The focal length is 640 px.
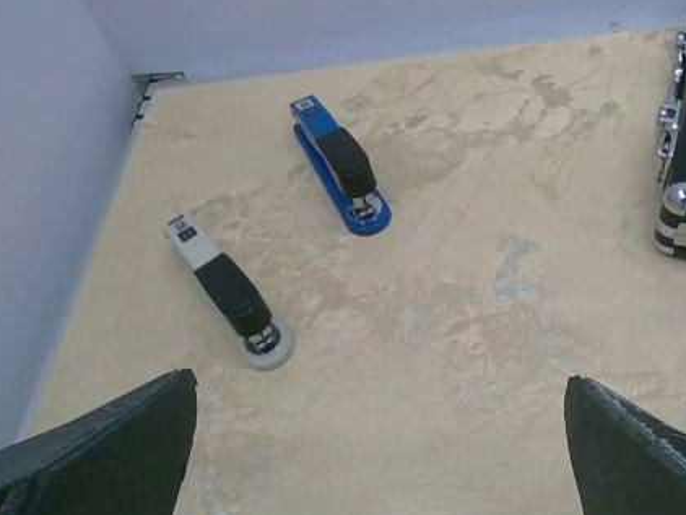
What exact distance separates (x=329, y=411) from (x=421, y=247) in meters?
0.144

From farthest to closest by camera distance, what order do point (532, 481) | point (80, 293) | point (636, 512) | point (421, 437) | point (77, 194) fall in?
point (77, 194)
point (80, 293)
point (421, 437)
point (532, 481)
point (636, 512)

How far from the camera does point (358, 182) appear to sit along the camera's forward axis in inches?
18.50

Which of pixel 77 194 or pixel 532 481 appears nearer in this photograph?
pixel 532 481

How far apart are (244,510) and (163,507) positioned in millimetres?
280

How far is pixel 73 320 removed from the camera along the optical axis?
518 mm

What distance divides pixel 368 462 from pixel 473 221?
20.0cm

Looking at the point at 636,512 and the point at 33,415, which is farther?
the point at 33,415

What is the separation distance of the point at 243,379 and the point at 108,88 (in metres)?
0.387

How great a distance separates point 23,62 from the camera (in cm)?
56.6

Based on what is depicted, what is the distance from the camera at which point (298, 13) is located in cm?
64.5

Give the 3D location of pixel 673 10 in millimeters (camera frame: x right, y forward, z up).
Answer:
(316, 581, 237)

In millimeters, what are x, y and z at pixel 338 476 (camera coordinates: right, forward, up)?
(-2, 387, -135)

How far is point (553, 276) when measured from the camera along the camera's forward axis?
436 millimetres

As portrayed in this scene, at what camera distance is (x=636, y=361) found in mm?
383

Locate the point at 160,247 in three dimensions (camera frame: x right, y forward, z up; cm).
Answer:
(-15.0, 54.5, 0.7)

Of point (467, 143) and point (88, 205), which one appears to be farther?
point (88, 205)

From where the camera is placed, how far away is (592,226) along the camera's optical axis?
1.488 feet

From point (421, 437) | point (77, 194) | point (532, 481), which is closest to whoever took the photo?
point (532, 481)

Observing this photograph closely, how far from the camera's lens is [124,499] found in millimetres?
113

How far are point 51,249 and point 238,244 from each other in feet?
0.540

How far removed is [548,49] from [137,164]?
0.401 metres

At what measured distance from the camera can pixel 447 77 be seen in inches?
23.41
